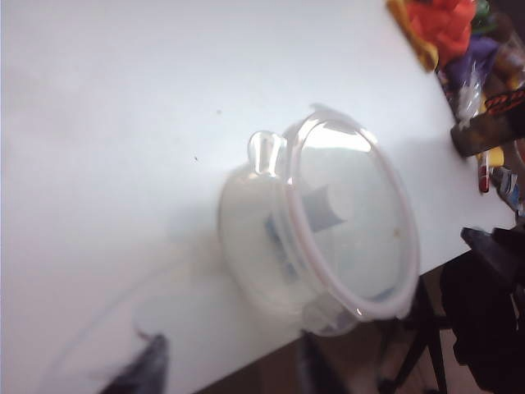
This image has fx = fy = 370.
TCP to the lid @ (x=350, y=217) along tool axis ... 18 cm
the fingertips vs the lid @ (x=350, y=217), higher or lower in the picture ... lower
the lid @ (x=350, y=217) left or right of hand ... right
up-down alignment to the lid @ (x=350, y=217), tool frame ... 7 cm down
